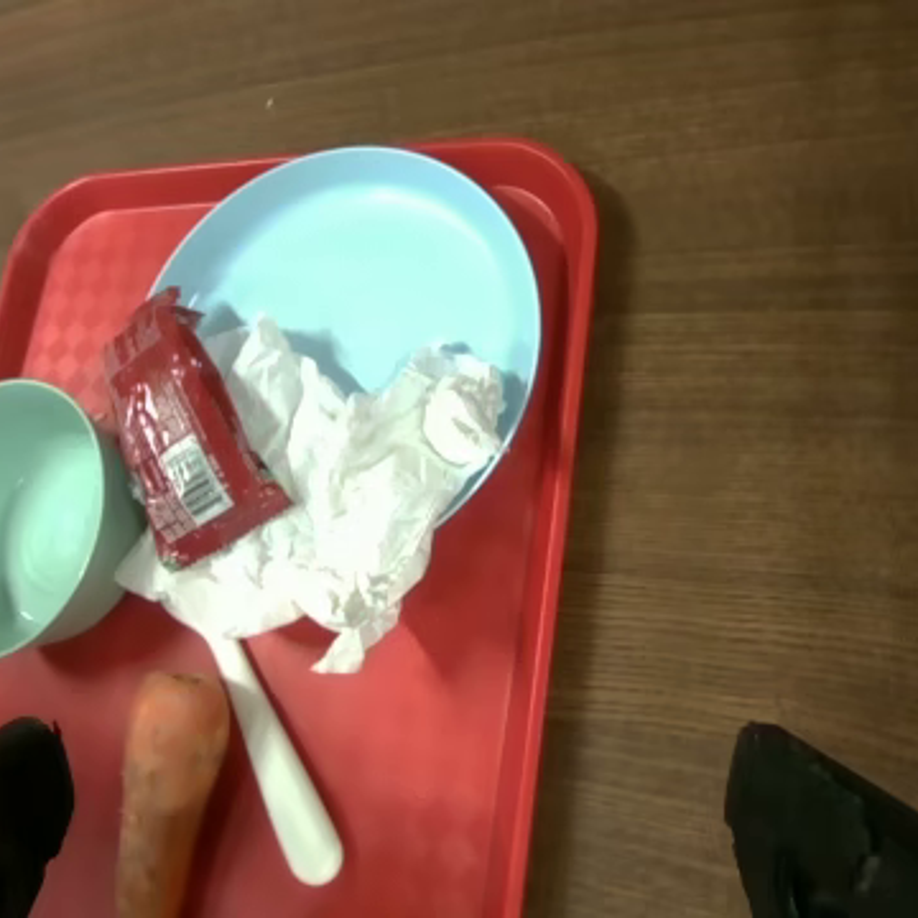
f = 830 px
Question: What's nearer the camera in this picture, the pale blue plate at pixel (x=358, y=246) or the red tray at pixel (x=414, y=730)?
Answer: red tray

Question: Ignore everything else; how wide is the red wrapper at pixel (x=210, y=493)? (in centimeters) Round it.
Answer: 5

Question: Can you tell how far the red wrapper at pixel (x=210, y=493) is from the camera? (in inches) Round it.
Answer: 12

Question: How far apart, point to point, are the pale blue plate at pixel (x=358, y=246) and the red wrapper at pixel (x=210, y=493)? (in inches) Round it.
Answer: 5

